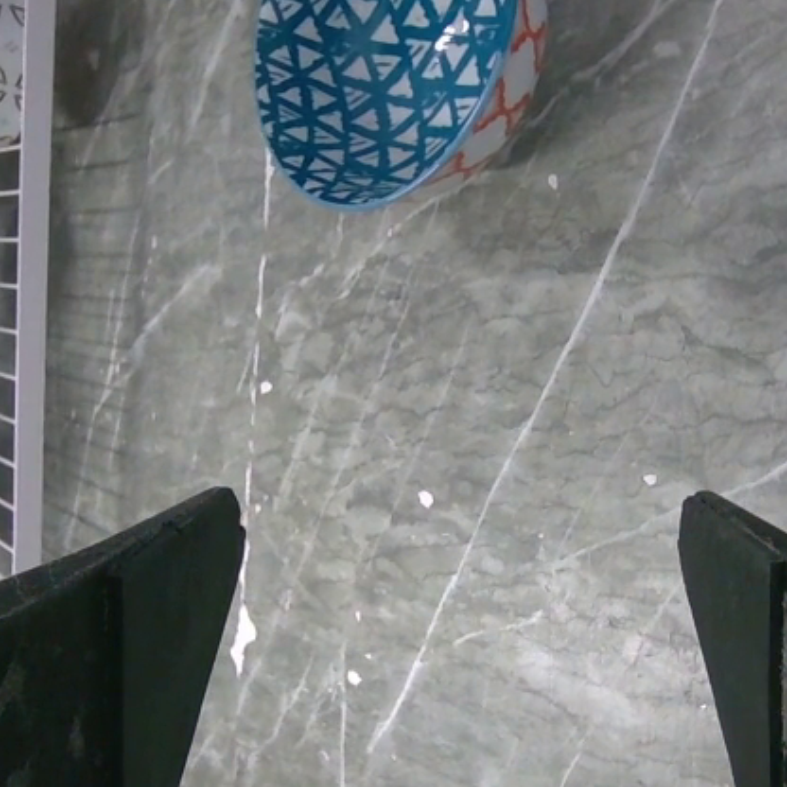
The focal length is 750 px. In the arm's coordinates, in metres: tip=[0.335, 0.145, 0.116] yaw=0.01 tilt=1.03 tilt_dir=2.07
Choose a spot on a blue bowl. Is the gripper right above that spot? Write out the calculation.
Blue bowl: at (379, 59)
Spot straight below the gripper: (687, 462)
Gap right in the image ≈ -0.116 m
Gap up in the image ≈ 0.148 m
Image right, in the arm's axes = (cos(yaw), sin(yaw)) = (cos(0.01), sin(0.01)) = (1.000, 0.010)
Image up, in the arm's axes = (-sin(yaw), cos(yaw)) = (-0.010, 1.000)
Move = gap right × image right + gap up × image up = -0.116 × (1.000, 0.010) + 0.148 × (-0.010, 1.000) = (-0.117, 0.147) m
Target = tip + move = (0.335, 0.145) + (-0.117, 0.147) = (0.218, 0.292) m
Length of the move = √((-0.117)² + 0.147²) = 0.188 m
Lined up (within 0.02 m)? 0.188 ≥ 0.02, so no
